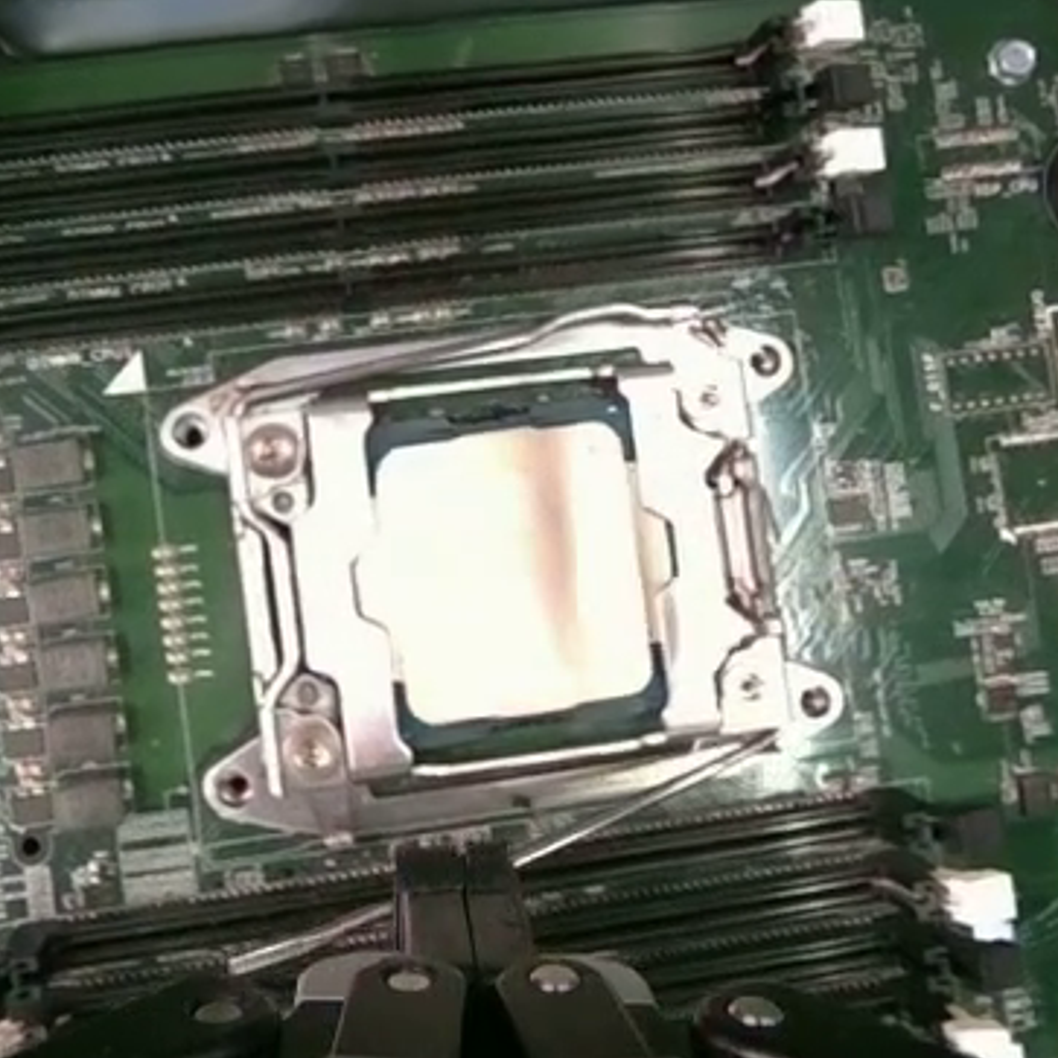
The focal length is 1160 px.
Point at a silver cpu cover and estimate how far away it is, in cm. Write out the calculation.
Pixel: (502, 531)
Edge pixels: (246, 607), (768, 526)
Size in the image = √((768 − 246)² + (607 − 526)²) = 528 px
Real size ≈ 8.3 cm
Depth = focal length × real size ÷ size in the image = 1160 × 8.3 ÷ 528 = 18.2 cm
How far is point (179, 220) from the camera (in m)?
0.183
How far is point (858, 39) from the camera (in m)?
0.177
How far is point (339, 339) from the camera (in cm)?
18.5
